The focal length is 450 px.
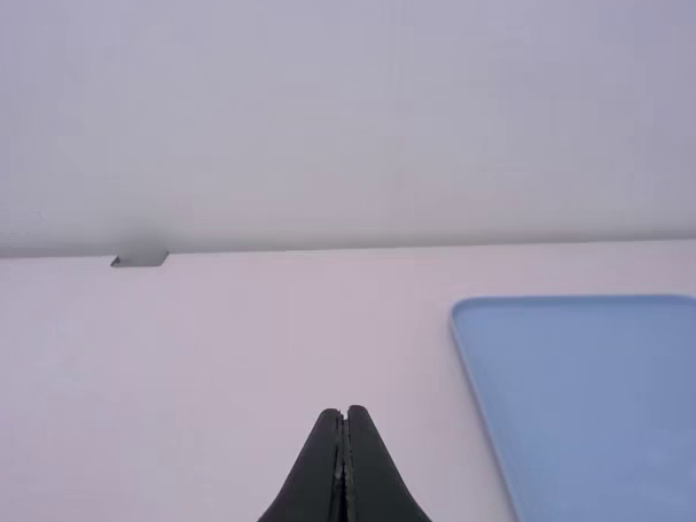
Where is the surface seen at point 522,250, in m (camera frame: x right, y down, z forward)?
(0.217, -0.013, 0.564)

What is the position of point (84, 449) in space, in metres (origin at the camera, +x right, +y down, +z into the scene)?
(-0.190, 0.135, 0.316)

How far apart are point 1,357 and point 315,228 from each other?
0.361m

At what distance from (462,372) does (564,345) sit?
10.2cm

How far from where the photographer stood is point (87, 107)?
51.3 cm

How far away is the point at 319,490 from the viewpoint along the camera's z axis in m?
0.061

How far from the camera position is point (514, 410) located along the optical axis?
34.1cm

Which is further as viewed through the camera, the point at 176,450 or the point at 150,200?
the point at 150,200

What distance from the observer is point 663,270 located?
52.1 centimetres

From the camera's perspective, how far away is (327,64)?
504 millimetres

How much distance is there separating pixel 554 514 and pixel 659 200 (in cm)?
49.6

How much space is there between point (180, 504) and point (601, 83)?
59.4cm

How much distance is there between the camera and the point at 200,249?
604 mm

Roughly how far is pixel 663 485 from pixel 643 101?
0.445 m

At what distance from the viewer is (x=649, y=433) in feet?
1.053

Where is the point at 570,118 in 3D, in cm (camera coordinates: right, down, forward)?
(26.8, -17.1, 54.4)

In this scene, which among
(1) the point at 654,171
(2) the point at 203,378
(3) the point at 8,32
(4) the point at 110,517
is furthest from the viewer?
(1) the point at 654,171

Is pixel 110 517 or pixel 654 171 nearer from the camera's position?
pixel 110 517

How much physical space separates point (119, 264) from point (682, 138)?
0.713 metres

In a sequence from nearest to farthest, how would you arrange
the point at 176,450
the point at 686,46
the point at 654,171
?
the point at 176,450 < the point at 686,46 < the point at 654,171

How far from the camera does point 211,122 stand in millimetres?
527

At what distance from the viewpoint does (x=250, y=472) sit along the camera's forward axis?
0.300 m

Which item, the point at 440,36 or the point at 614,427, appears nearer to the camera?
the point at 614,427
